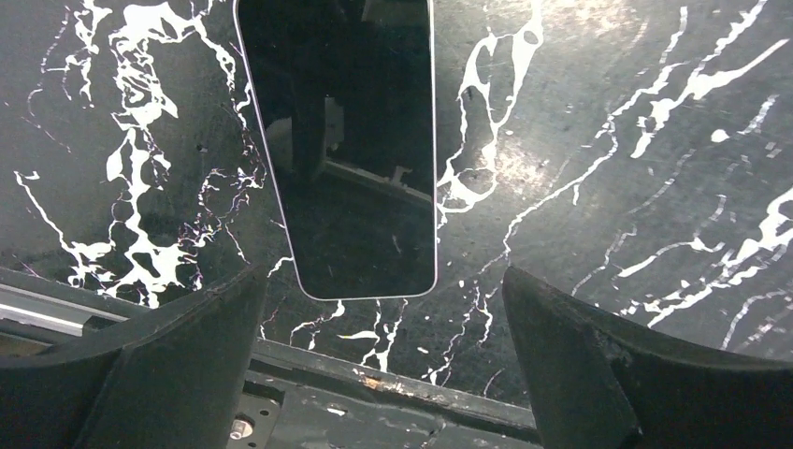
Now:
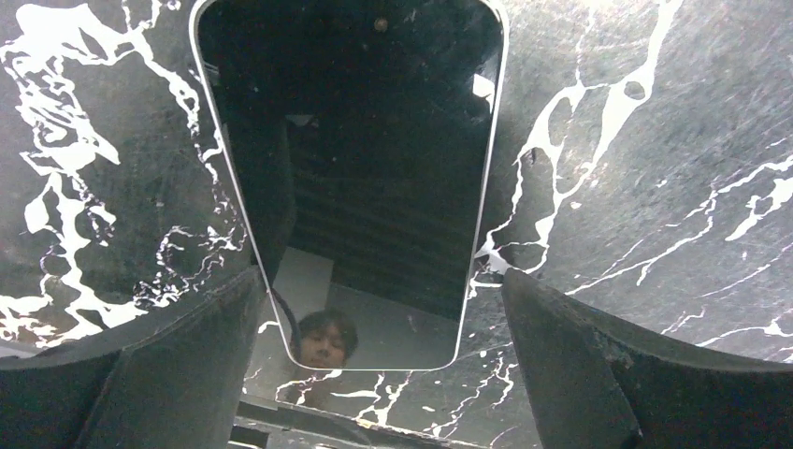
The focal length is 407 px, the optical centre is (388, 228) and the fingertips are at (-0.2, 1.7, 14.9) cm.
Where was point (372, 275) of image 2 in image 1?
[360, 196]
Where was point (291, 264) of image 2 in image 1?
[300, 196]
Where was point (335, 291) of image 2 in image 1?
[333, 213]
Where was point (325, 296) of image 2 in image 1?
[327, 219]
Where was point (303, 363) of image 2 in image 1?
[313, 294]
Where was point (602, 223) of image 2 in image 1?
[532, 146]
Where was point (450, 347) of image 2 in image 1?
[429, 270]
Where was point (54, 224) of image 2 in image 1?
[126, 172]
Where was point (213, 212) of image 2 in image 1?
[242, 155]
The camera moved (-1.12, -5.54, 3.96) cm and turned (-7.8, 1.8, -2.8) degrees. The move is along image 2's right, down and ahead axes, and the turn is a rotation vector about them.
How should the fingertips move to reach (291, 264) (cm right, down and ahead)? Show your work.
Same point in image 1: (300, 196)
Lens distortion: small
With the camera's turn undone = (300, 196) rotated by (7.8, -1.8, 2.8) degrees = (288, 134)
Disparity in y = 134 - 264 = -130 px
Pixels from centre = 134 - 228 = -94 px
Depth = (focal length * move down - pixels from centre * move ahead) / disparity = (407 * (-5.54) - (-94) * 3.96) / (-130) = (-2254.78 - (-372.24)) / (-130) = -1882.54 / (-130) = 14.5 cm
Right of the camera = (x - centre x) * depth / focal length = (291 - 388) * 14.5 / 407 = -3.5 cm
Down from the camera = (y - centre y) * depth / focal length = (264 - 228) * 14.5 / 407 = 1.3 cm
Offset = (right, down, depth) - fingertips = (-3.5, 1.3, 14.5) - (-0.2, 1.7, 14.9) = (-3.3, -0.4, -0.4) cm
If I closed now, would that point be between the fingertips? maybe
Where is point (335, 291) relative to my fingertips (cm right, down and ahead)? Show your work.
Same point in image 1: (333, 213)
Lens distortion: small
With the camera's turn undone = (333, 213) rotated by (7.8, -1.8, 2.8) degrees = (321, 154)
Disparity in y = 154 - 291 = -137 px
Pixels from centre = 154 - 228 = -74 px
Depth = (focal length * move down - pixels from centre * move ahead) / disparity = (407 * (-5.54) - (-74) * 3.96) / (-137) = (-2254.78 - (-293.04)) / (-137) = -1961.74 / (-137) = 14.3 cm
Right of the camera = (x - centre x) * depth / focal length = (335 - 388) * 14.3 / 407 = -1.9 cm
Down from the camera = (y - centre y) * depth / focal length = (291 - 228) * 14.3 / 407 = 2.2 cm
Offset = (right, down, depth) - fingertips = (-1.9, 2.2, 14.3) - (-0.2, 1.7, 14.9) = (-1.7, 0.5, -0.6) cm
If I closed now, would that point be between the fingertips? yes
